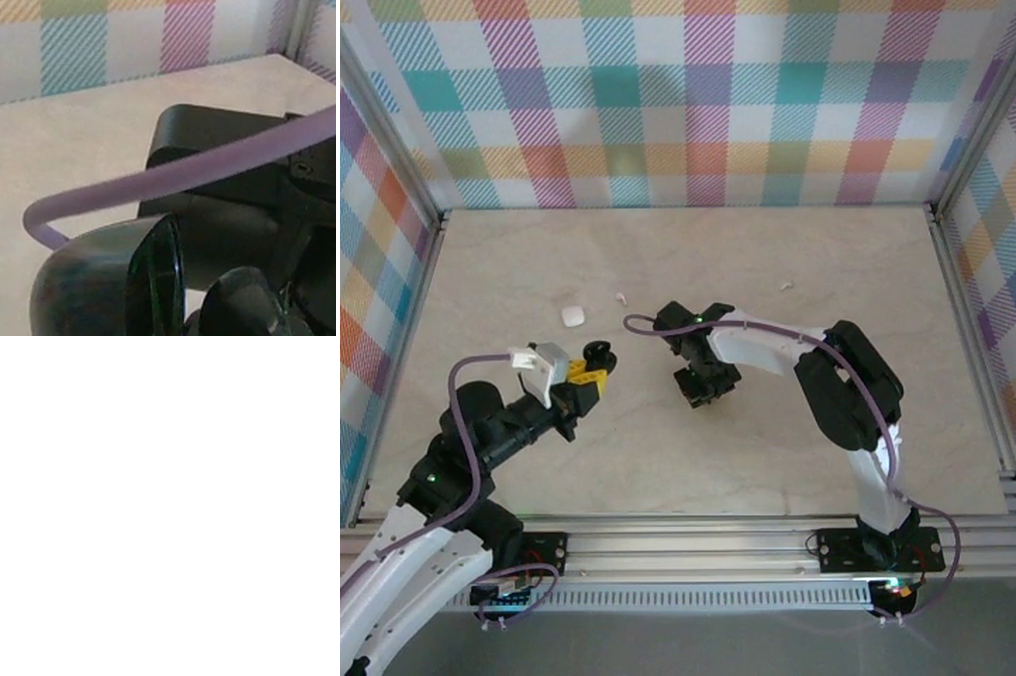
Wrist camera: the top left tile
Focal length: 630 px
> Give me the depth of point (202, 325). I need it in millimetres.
I'd estimate 90 millimetres.
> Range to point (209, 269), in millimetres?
Its depth is about 231 millimetres.
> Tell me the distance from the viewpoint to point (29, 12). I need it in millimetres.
706 millimetres, roughly.
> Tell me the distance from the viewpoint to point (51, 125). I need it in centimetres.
The camera is 68.4 centimetres from point (51, 125).
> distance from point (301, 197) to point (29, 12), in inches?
roughly 21.9 inches
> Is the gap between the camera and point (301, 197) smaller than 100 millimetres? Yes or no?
No
